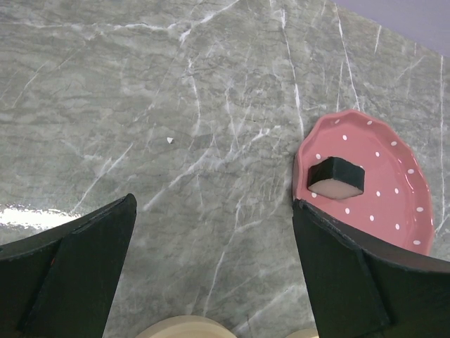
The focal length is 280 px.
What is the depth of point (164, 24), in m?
0.281
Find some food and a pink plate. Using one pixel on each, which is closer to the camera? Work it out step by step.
Food: pixel (335, 179), depth: about 24.7 cm
Pink plate: pixel (392, 210), depth: about 32.0 cm
Compare the depths: 24.7 < 32.0
Closer to the camera: food
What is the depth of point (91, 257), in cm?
10.2
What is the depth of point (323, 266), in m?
0.102
